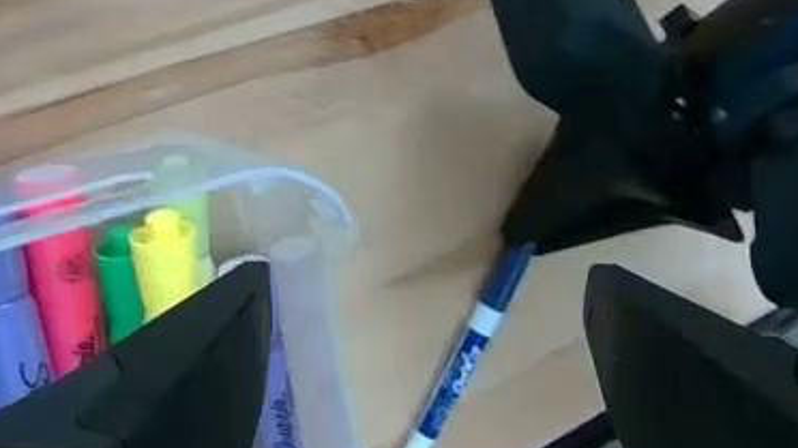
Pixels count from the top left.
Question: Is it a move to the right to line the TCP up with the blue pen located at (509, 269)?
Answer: Yes.

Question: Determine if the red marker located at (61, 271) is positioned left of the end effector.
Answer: Yes.

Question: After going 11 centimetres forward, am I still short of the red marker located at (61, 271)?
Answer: No.

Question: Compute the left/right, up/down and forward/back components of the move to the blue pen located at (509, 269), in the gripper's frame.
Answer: Right 4.4 centimetres, down 7.9 centimetres, forward 16.5 centimetres.

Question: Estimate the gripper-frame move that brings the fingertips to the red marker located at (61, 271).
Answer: Left 10.0 centimetres, down 3.5 centimetres, forward 7.7 centimetres.

